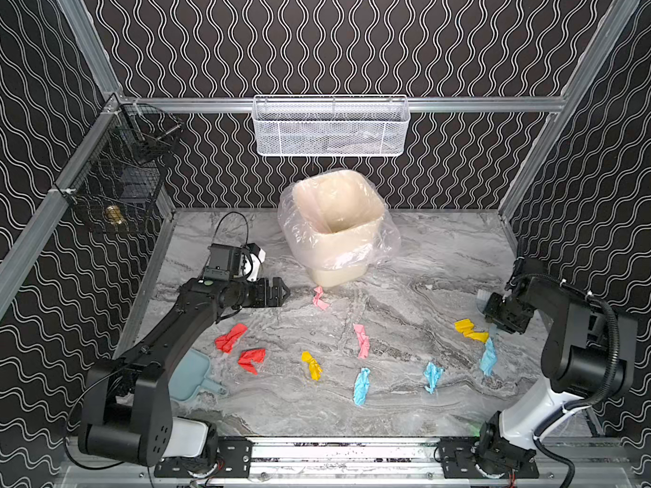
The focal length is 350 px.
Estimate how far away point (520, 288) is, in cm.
73.1
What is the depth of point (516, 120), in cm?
100.7
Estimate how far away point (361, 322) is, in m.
0.97
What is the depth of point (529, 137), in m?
1.05
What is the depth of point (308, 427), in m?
0.80
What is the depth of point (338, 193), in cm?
98.8
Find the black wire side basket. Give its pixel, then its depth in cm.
(138, 148), 95.4 cm
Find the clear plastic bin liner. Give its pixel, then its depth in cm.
(331, 222), 106.6 cm
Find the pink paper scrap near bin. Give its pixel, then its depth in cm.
(319, 300), 98.7 cm
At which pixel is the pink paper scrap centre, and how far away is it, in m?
(363, 340), 0.924 m
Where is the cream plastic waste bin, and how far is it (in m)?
(340, 215), 1.073 m
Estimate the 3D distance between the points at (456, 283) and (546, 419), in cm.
51.1
